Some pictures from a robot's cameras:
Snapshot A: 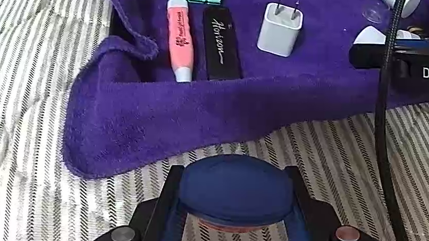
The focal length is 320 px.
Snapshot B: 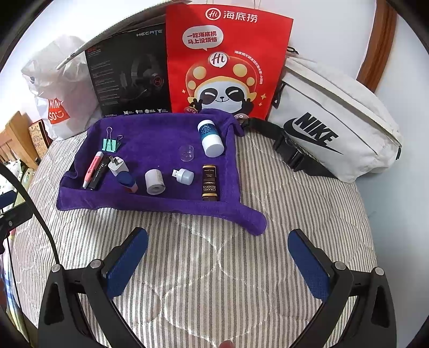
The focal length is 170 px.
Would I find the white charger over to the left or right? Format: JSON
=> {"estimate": "left"}
